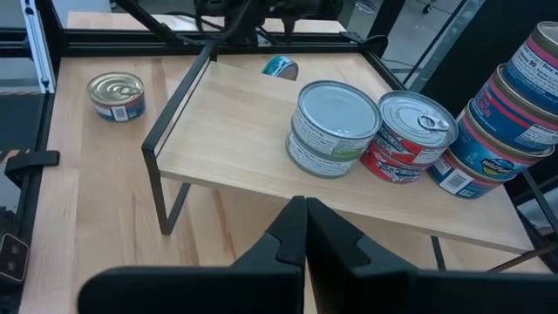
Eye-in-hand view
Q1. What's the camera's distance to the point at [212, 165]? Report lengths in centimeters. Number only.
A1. 27.8

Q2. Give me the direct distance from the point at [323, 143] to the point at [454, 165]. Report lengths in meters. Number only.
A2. 0.151

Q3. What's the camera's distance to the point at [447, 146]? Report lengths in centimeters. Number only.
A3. 27.5

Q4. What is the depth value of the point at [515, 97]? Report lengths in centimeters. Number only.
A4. 24.0

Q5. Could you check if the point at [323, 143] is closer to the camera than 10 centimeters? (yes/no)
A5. no

